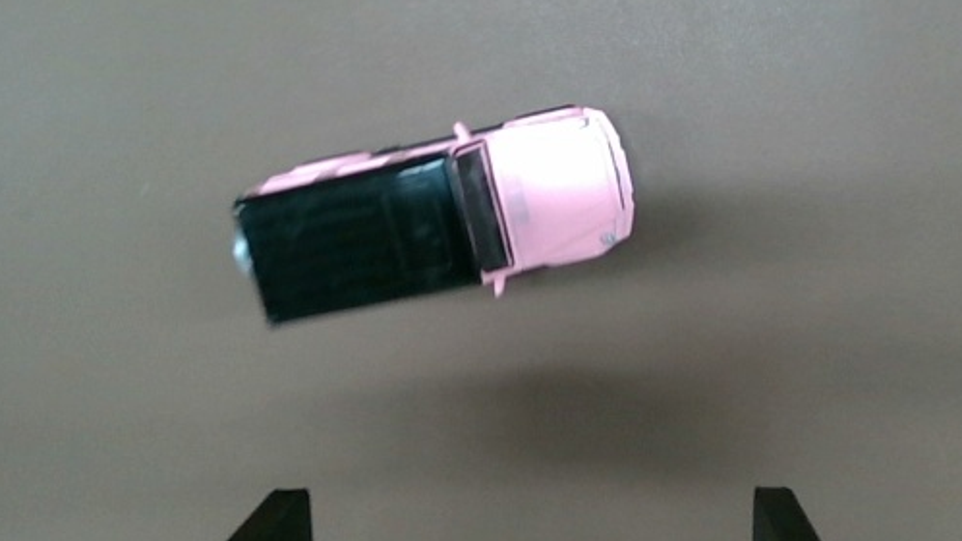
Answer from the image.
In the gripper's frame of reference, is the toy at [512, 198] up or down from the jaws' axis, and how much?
6.1 centimeters up.
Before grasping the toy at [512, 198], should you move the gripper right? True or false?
False.
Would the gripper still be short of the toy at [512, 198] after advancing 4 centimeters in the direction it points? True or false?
True.
